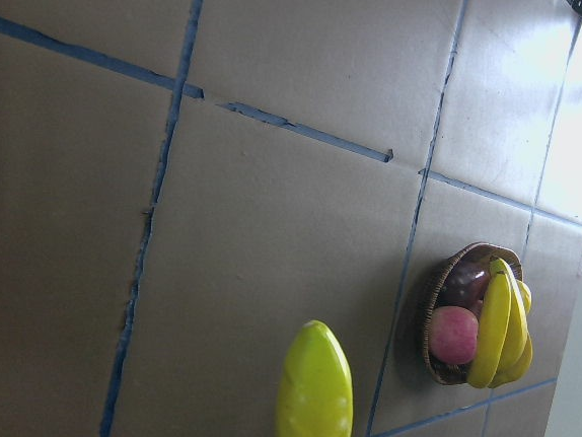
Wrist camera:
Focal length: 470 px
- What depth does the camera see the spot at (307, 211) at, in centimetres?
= 52.8
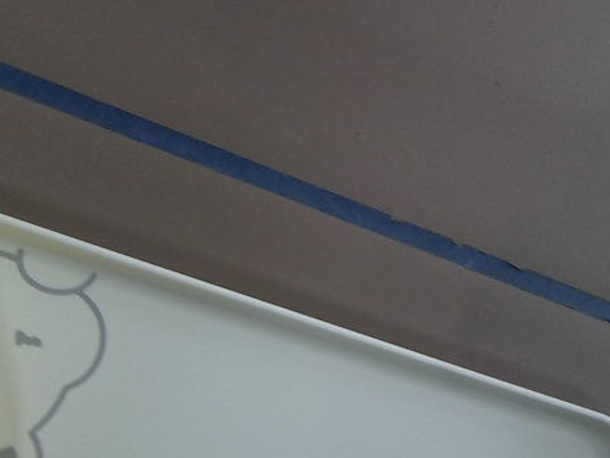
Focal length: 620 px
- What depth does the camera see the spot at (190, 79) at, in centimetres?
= 26.5
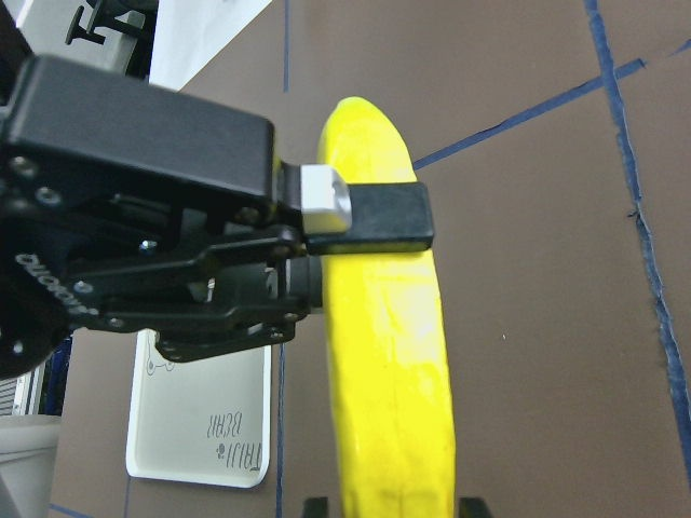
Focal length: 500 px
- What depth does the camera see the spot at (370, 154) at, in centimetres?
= 16.8
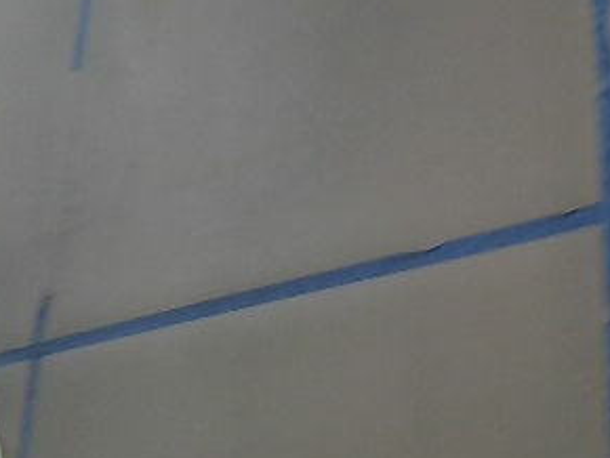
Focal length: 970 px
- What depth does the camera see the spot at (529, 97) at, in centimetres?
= 45.4
